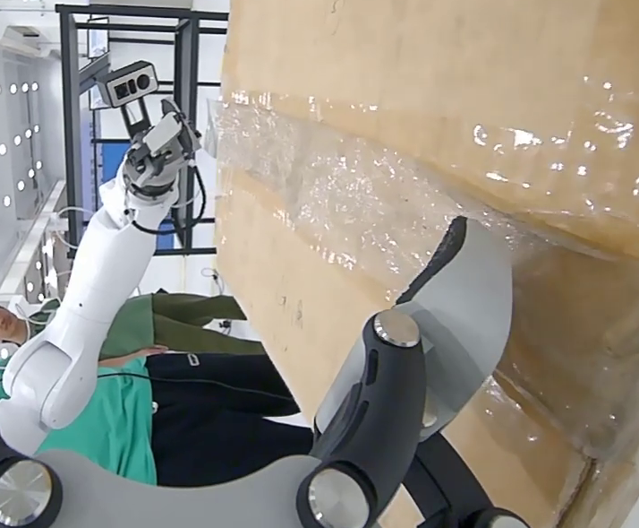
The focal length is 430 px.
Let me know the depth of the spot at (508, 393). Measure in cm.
12.7
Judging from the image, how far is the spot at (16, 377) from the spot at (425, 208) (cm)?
62.7
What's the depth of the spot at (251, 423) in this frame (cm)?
101.0
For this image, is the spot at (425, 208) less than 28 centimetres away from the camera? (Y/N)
Y
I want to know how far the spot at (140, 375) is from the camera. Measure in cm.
94.2
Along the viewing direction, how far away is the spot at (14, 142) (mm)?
4954
